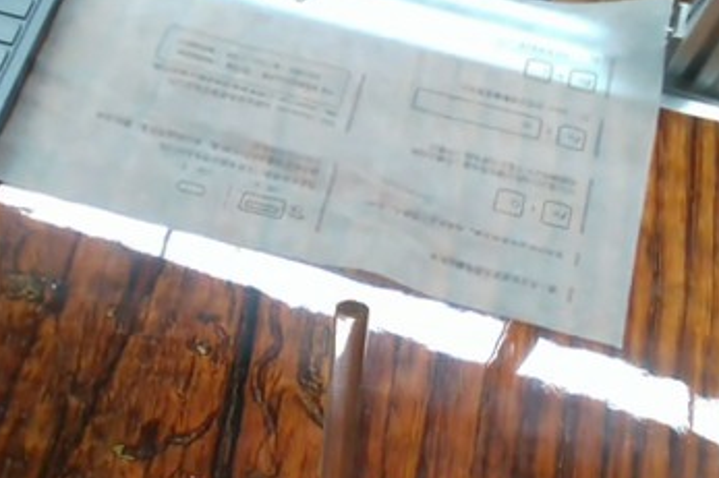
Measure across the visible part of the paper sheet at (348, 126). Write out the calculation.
True size: about 34.2 cm
Opposite edges: (32, 76), (646, 173)
Size in pixels = sqrt((646 - 32)^2 + (173 - 76)^2) = 622 px
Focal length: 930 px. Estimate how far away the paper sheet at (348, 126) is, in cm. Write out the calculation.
Depth = focal length * true size / size in pixels = 930 * 34.2 / 622 = 51.1 cm
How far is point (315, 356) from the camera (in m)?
0.460
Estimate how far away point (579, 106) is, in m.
0.535
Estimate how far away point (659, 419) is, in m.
0.460
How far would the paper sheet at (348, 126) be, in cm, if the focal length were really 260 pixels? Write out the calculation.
Depth = focal length * true size / size in pixels = 260 * 34.2 / 622 = 14.3 cm
